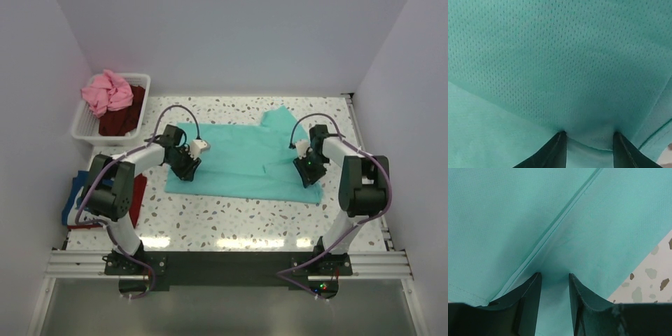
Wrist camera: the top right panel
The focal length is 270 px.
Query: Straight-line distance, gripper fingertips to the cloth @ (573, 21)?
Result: 69 millimeters
